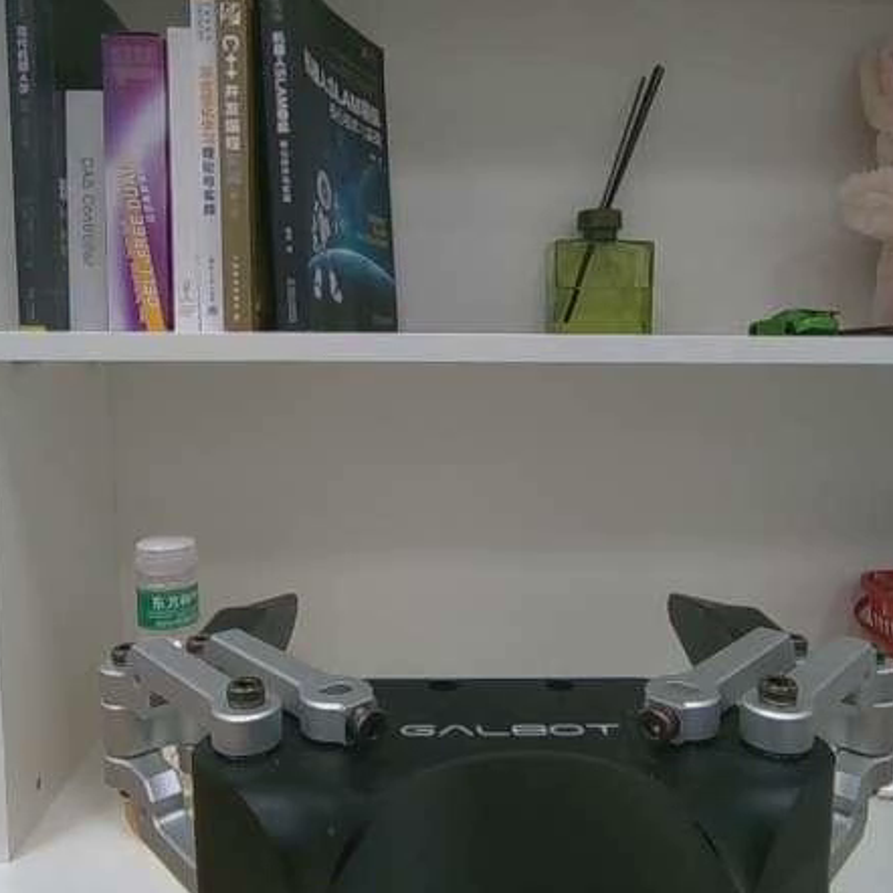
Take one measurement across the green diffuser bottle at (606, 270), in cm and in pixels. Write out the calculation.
True span ≈ 9.3 cm
Edges: (550, 270), (653, 270)
Apparent span = 653 − 550 = 103 px
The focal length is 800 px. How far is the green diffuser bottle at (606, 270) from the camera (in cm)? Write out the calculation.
Distance from the camera = focal length × true span ÷ apparent span = 800 × 9.3 ÷ 103 = 72.2 cm
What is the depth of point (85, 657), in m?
0.619
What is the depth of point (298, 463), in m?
0.748
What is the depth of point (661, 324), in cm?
75.7
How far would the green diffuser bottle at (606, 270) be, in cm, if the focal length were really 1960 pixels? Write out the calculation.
Distance from the camera = focal length × true span ÷ apparent span = 1960 × 9.3 ÷ 103 = 177.0 cm
